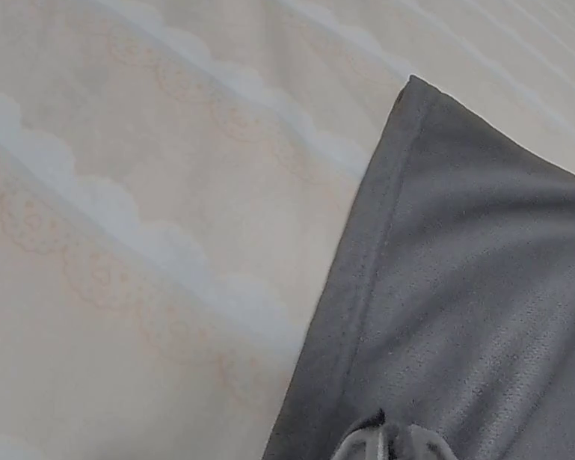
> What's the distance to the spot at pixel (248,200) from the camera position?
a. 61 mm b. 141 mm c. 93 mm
b. 141 mm
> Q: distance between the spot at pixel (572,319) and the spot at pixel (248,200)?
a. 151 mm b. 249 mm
a. 151 mm
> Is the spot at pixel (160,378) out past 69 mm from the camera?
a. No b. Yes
b. Yes
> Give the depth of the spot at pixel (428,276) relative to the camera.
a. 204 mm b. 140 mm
b. 140 mm
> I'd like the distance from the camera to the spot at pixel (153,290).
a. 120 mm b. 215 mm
a. 120 mm
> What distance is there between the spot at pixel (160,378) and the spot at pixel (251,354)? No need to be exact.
28 mm
